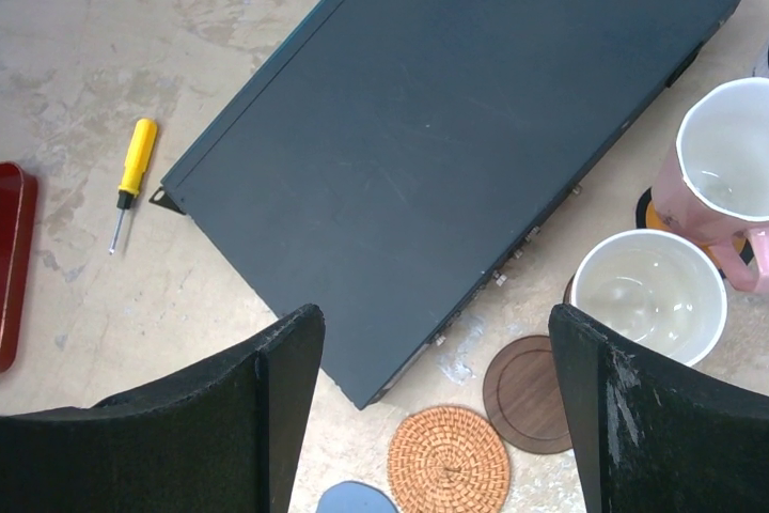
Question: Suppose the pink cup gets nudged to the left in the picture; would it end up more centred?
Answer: yes

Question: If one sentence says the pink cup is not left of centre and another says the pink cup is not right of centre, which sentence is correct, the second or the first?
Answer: the first

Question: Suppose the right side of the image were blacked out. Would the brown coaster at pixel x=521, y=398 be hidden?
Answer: yes

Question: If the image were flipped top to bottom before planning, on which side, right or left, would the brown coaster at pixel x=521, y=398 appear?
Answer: right

